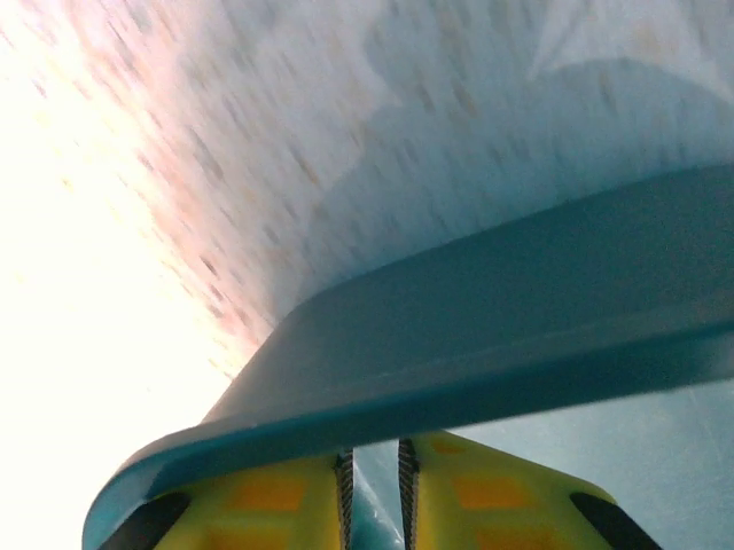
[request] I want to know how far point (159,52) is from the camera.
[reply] It's 0.095 meters away.
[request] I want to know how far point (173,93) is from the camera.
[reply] It's 0.099 meters away.
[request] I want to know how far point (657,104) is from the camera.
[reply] It's 0.084 meters away.
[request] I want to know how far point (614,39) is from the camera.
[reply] It's 0.080 meters away.
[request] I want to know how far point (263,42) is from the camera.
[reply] It's 0.089 meters away.
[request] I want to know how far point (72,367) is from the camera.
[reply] It's 0.154 meters away.
